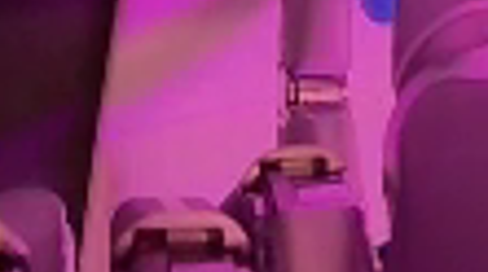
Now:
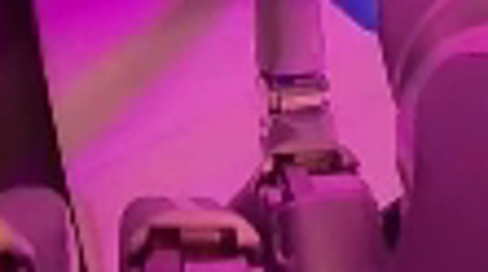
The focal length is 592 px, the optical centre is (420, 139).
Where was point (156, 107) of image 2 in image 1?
[200, 90]
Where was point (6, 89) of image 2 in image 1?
[63, 23]
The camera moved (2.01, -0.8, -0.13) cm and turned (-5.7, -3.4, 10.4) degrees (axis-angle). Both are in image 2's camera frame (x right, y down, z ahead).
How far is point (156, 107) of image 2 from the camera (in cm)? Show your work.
Same point in image 1: (200, 90)
Lens distortion: too large to triangulate
Estimated depth ≈ 14.5 cm
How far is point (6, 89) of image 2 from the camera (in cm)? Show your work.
Same point in image 1: (63, 23)
Lens distortion: too large to triangulate
Estimated depth ≈ 10.7 cm
